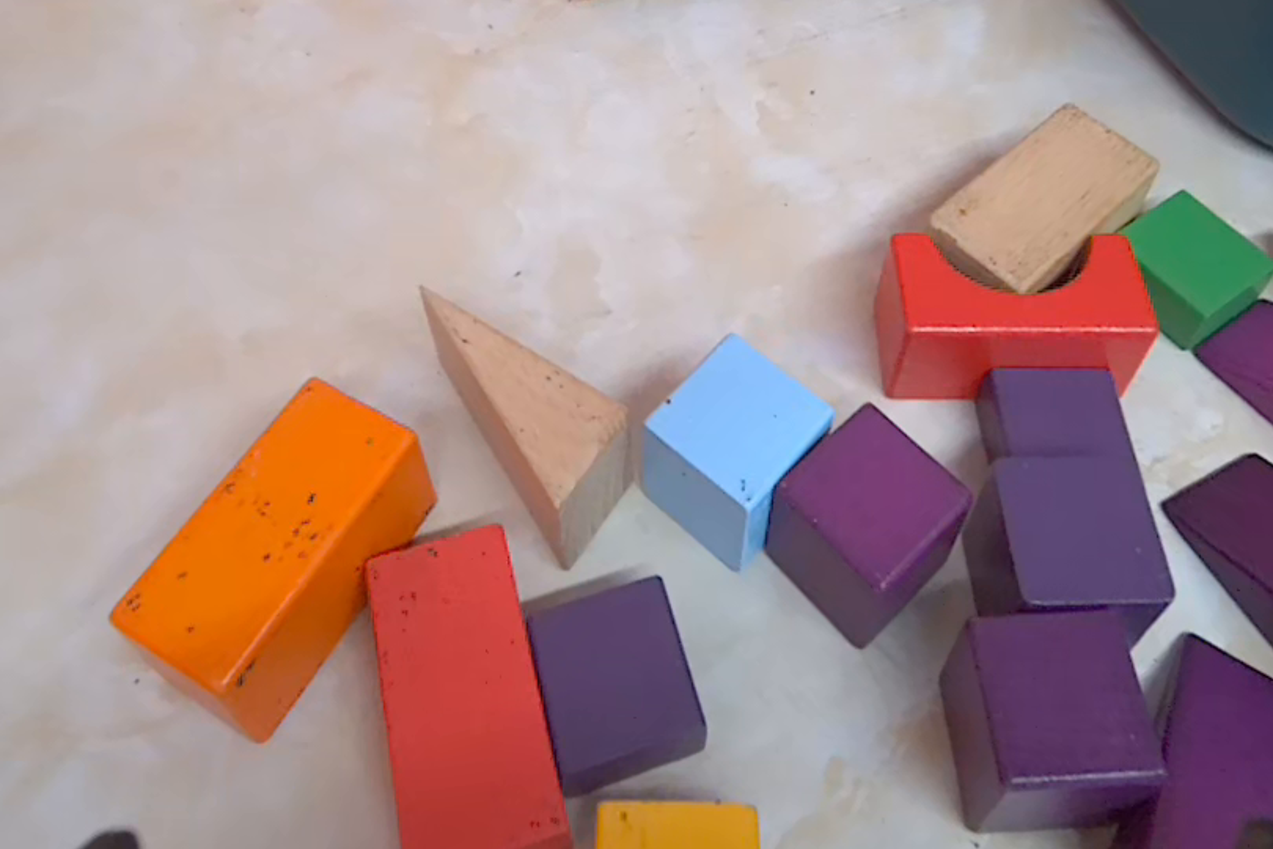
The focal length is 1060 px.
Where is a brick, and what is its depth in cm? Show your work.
Position in the image: (874, 508)
Opposite edges: (798, 589), (930, 456)
Size in the image = √((930 - 798)² + (589 - 456)²) = 187 px
True size ≈ 3.8 cm
Distance = focal length × true size / size in the image = 1060 × 3.8 / 187 = 21.5 cm
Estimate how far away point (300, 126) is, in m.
0.318
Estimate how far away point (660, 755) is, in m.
0.202
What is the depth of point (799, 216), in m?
0.296
